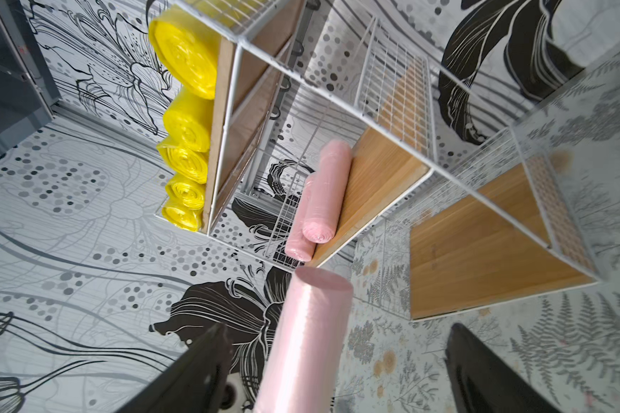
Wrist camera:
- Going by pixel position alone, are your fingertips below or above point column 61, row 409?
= above
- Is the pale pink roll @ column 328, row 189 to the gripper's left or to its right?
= left
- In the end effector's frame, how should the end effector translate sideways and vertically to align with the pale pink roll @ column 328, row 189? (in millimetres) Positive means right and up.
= (-16, -49)
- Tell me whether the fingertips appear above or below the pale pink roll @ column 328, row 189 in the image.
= below
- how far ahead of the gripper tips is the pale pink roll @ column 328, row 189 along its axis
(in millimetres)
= 241
